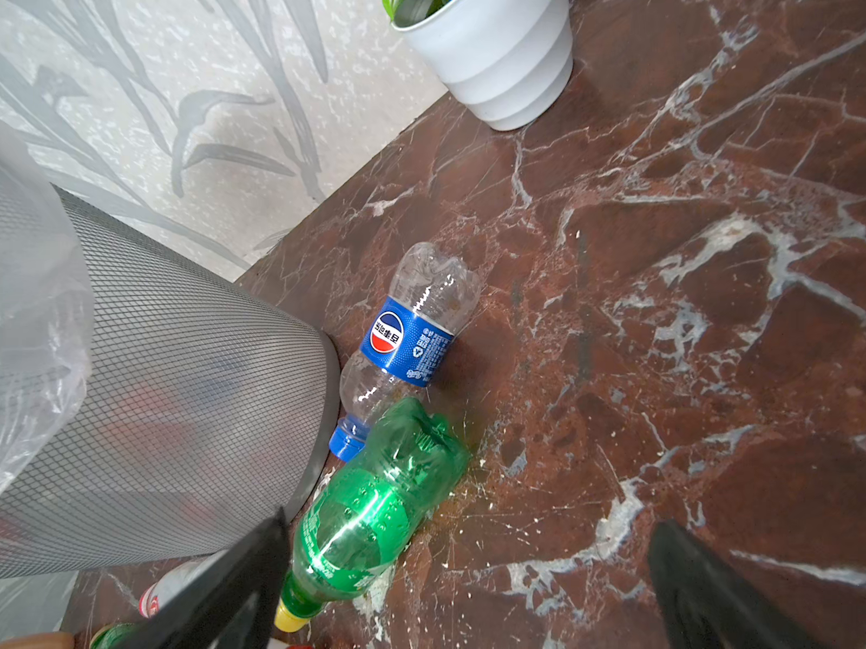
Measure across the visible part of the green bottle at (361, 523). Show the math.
Real span ~ 5.8 cm
Edges: (321, 492), (400, 553)
Apparent span = sqrt((400 - 321)**2 + (553 - 492)**2) = 100 px
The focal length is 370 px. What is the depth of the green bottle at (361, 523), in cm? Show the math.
Depth = focal length * real span / apparent span = 370 * 5.8 / 100 = 21.5 cm
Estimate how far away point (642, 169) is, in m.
0.245
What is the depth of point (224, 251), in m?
0.614
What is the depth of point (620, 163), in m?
0.256
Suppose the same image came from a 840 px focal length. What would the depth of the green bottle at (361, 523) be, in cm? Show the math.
Depth = focal length * real span / apparent span = 840 * 5.8 / 100 = 48.7 cm
